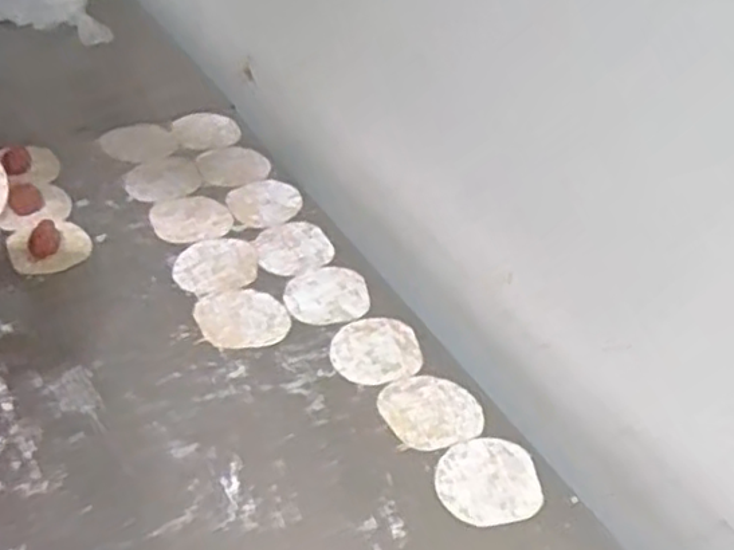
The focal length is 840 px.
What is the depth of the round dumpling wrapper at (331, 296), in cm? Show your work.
Edge pixels: (282, 296), (370, 296)
True size ~ 8.8 cm
Size in the image = 370 - 282 = 88 px
Depth = focal length * true size / size in the image = 840 * 8.8 / 88 = 84.0 cm
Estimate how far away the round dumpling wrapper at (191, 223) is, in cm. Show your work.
Edge pixels: (152, 227), (231, 213)
True size ~ 8.7 cm
Size in the image = sqrt((231 - 152)**2 + (227 - 213)**2) = 80 px
Depth = focal length * true size / size in the image = 840 * 8.7 / 80 = 91.3 cm
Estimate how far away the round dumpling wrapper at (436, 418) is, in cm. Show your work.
Edge pixels: (378, 412), (483, 412)
True size ~ 9.1 cm
Size in the image = 483 - 378 = 105 px
Depth = focal length * true size / size in the image = 840 * 9.1 / 105 = 72.8 cm
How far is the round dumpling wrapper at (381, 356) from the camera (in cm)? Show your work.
Edge pixels: (328, 351), (422, 352)
True size ~ 8.7 cm
Size in the image = sqrt((422 - 328)**2 + (352 - 351)**2) = 94 px
Depth = focal length * true size / size in the image = 840 * 8.7 / 94 = 77.7 cm
